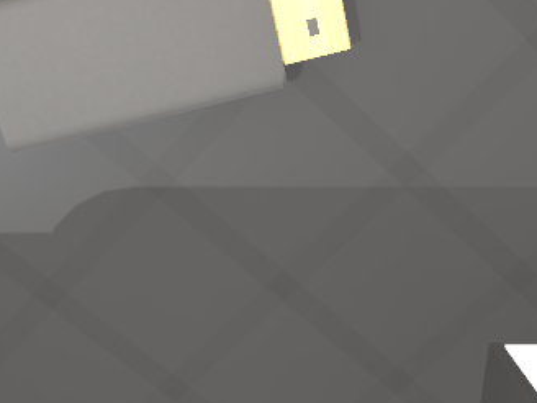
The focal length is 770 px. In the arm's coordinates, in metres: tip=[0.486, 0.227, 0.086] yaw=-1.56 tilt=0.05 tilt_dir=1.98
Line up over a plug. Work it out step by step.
Plug: at (154, 38)
Spot straight below the gripper: (131, 337)
Gap right in the picture ≈ 0.006 m
Gap up in the picture ≈ 0.049 m
Picture right, in the arm's axes = (cos(yaw), sin(yaw)) = (cos(-1.56), sin(-1.56)) = (0.011, -1.000)
Picture up, in the arm's axes = (-sin(yaw), cos(yaw)) = (1.000, 0.011)
Move = gap right · picture right + gap up · picture up = 0.006 · (0.011, -1.000) + 0.049 · (1.000, 0.011) = (0.049, -0.005) m
Goal = tip + move = (0.486, 0.227) + (0.049, -0.005) = (0.535, 0.222) m
Length of the move = √(0.049² + (-0.005)²) = 0.049 m
Lined up already (within 0.02 m)? 0.049 ≥ 0.02, so no
